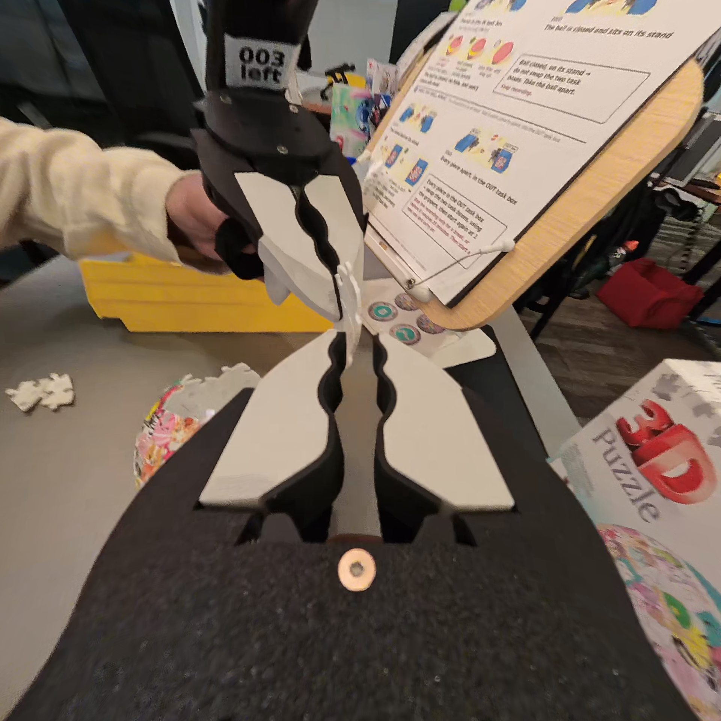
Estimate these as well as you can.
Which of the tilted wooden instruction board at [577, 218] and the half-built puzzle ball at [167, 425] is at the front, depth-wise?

I'd say the half-built puzzle ball.

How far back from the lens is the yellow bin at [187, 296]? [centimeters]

About 35 cm.

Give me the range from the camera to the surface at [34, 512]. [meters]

I'd estimate 0.23 m.

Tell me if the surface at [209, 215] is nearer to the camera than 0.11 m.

Nope

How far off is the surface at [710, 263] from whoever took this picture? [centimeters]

I'd say 200 cm.

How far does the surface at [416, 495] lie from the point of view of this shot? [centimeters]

Somewhere near 7 cm.

